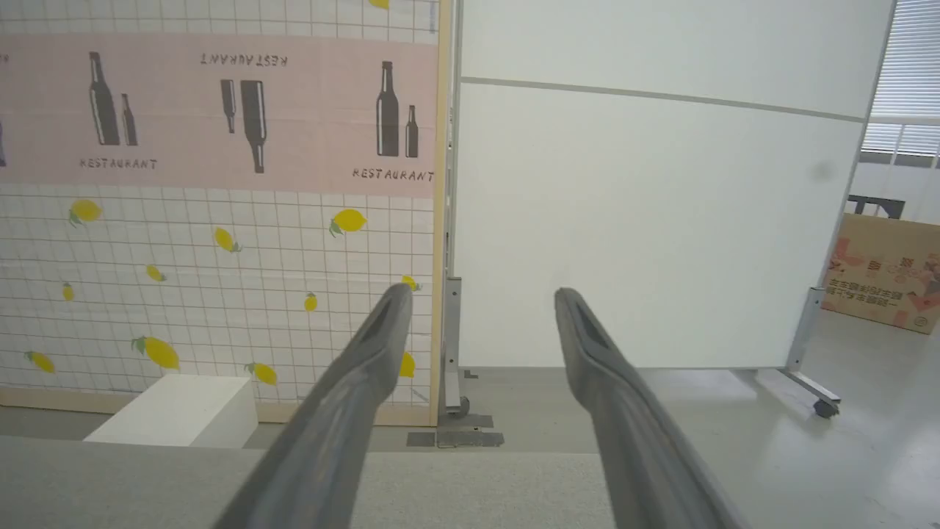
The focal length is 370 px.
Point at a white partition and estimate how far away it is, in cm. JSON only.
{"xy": [646, 220], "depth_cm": 103.2}
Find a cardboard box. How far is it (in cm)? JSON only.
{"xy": [884, 271], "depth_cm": 159.3}
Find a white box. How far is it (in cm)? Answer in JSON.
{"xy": [177, 411], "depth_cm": 78.4}
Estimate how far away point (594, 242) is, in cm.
104.3
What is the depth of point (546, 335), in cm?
111.9
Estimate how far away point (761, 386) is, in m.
1.201
